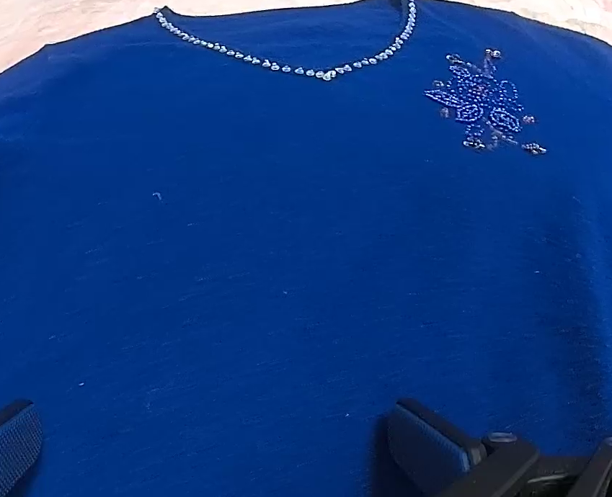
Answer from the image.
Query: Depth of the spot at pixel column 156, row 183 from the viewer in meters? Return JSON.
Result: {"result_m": 0.228}
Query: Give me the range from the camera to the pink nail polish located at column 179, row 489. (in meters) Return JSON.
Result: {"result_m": null}
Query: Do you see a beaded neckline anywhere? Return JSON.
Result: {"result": true}
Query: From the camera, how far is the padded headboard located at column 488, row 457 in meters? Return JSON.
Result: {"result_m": null}
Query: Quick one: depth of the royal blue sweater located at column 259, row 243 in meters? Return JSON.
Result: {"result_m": 0.200}
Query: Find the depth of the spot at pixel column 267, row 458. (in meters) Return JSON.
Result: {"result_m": 0.148}
